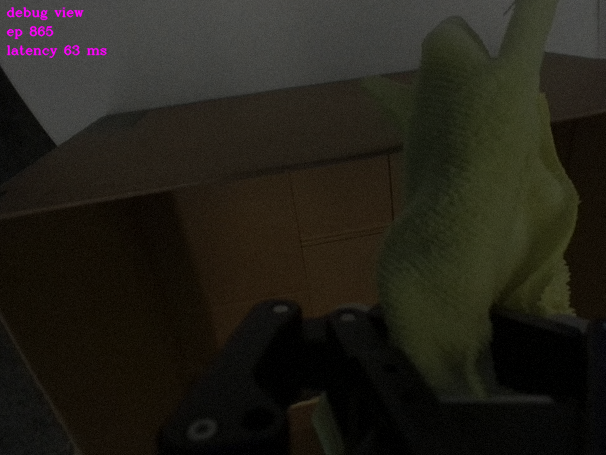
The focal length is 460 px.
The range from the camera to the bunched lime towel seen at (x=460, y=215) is 12.4 cm.
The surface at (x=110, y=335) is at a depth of 38.8 cm.
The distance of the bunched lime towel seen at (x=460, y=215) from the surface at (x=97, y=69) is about 43.9 cm.
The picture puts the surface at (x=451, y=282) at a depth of 12.2 cm.
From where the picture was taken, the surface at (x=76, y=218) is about 36.5 cm away.
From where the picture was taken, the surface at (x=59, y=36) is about 44.8 cm away.
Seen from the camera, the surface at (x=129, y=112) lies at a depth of 47.8 cm.
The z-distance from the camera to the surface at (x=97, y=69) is 46.2 cm.
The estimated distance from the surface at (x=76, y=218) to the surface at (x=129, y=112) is 15.6 cm.
